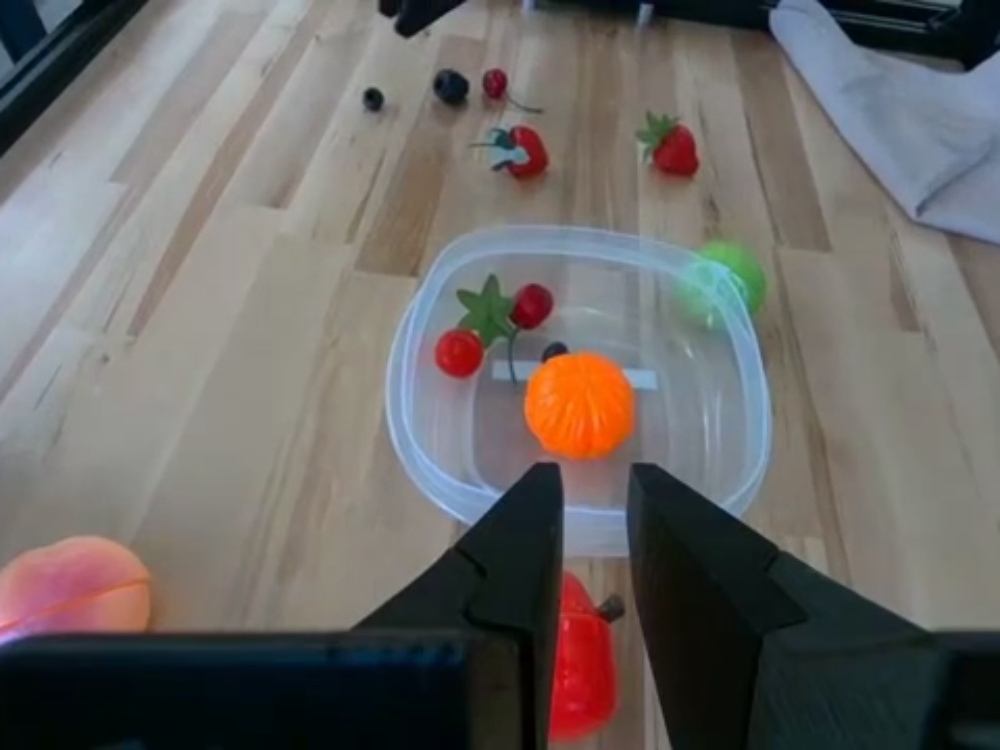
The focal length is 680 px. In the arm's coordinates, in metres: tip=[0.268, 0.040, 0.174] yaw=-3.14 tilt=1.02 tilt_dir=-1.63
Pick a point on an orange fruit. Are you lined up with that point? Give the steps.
Orange fruit: pixel (582, 403)
Where the gripper would land if lowered vertically: (525, 737)
Offset right in the picture ≈ 0.021 m
Offset up in the picture ≈ 0.133 m
Picture right, in the arm's axes = (cos(yaw), sin(yaw)) = (cos(-3.14), sin(-3.14)) = (-1.000, -0.002)
Picture up, in the arm's axes = (-sin(yaw), cos(yaw)) = (0.002, -1.000)
Move = offset right · picture right + offset up · picture up = 0.021 · (-1.000, -0.002) + 0.133 · (0.002, -1.000) = (-0.021, -0.133) m
Target = tip + move = (0.268, 0.040) + (-0.021, -0.133) = (0.247, -0.093) m
Length of the move = √((-0.021)² + (-0.133)²) = 0.135 m
Lined up (within 0.02 m)? 0.135 ≥ 0.02, so no
